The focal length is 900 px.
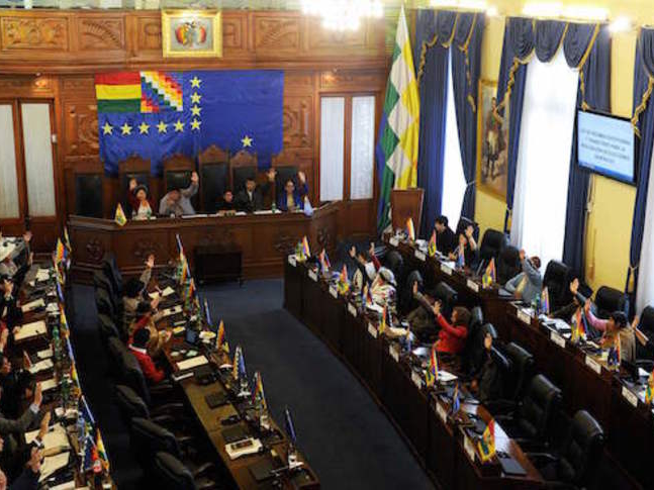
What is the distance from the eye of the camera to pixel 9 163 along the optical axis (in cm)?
1536

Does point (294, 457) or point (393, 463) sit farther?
point (393, 463)

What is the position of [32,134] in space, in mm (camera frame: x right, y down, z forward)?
(-5048, -1891, 15326)

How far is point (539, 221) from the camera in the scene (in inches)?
508

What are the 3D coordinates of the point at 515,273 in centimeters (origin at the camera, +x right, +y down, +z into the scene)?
(256, 39, 1226)

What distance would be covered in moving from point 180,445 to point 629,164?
6.17m

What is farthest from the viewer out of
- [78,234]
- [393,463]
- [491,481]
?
[78,234]

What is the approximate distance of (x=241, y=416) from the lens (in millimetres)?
8404

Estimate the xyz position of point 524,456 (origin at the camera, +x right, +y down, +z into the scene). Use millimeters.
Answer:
(1680, 1801, 7667)

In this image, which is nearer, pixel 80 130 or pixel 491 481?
pixel 491 481

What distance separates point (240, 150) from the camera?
15.9m

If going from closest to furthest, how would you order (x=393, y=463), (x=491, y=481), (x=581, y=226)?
1. (x=491, y=481)
2. (x=393, y=463)
3. (x=581, y=226)

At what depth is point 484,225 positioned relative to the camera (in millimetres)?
14526

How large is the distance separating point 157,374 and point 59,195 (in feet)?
23.0

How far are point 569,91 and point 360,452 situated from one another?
18.8ft

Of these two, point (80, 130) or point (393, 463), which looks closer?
point (393, 463)

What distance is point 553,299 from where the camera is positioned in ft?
37.9

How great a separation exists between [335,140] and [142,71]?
12.6ft

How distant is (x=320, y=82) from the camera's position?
16.2 meters

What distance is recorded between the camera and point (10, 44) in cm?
1429

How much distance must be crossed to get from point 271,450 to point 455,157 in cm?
873

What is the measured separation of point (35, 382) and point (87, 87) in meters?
7.53

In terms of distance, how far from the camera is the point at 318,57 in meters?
15.8
